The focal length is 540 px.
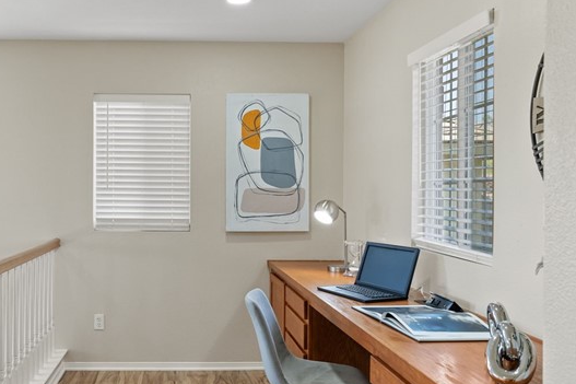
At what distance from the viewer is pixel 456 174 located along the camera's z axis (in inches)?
107

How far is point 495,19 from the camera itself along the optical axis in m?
2.35

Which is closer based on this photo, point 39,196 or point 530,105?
point 530,105

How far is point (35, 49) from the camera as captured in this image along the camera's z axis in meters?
3.67

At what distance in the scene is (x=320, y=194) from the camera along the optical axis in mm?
4107

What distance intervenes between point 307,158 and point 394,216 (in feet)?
3.12

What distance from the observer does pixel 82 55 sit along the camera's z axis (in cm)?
374

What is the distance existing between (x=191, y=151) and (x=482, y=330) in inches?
94.9

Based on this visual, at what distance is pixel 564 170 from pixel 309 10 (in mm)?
2744

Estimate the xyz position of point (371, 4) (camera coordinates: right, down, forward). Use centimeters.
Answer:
(46, -111, 336)

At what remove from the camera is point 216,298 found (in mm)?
3931

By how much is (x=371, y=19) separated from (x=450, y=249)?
5.54ft

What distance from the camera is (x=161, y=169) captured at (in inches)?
153

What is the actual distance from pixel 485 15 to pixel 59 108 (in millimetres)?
2781

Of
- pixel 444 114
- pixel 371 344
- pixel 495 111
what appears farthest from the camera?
pixel 444 114

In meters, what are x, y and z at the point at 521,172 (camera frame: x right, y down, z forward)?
(0.83, -0.07, 2.20)

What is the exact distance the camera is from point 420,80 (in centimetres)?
306

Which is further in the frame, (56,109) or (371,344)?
(56,109)

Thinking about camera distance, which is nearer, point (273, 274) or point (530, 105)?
point (530, 105)

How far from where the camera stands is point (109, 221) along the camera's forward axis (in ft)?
12.5

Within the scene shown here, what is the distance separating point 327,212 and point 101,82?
6.15 ft

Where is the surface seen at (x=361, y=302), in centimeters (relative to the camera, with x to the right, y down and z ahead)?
(32, 52, 263)

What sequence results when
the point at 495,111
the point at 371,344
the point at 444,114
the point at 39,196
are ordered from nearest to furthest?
the point at 371,344 < the point at 495,111 < the point at 444,114 < the point at 39,196
